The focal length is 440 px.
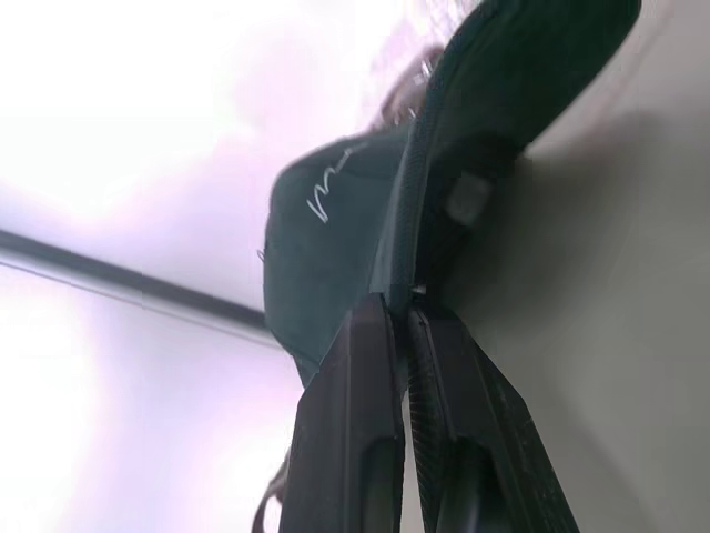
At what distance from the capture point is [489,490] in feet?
0.197

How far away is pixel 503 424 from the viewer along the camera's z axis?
2.51 inches

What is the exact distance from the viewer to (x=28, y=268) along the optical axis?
0.770 meters

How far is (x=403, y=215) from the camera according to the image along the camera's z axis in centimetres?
8.9

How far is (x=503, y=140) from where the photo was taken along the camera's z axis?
0.596 ft

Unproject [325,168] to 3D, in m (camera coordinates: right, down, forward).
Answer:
(-0.013, -0.043, 0.190)

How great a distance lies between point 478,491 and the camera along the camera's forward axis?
0.061 m

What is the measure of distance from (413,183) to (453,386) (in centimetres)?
4.2

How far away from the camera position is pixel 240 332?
859mm

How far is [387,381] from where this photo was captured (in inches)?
2.62

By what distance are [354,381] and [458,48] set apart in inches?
2.60

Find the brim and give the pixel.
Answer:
(488,100)

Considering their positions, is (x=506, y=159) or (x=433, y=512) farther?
(x=506, y=159)

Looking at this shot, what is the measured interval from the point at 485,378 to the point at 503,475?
15 millimetres

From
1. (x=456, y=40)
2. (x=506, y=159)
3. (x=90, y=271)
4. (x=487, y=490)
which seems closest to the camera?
(x=487, y=490)

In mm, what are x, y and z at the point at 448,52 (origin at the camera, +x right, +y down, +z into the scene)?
(18, -42, 86)

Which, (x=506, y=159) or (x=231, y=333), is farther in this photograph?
(x=231, y=333)
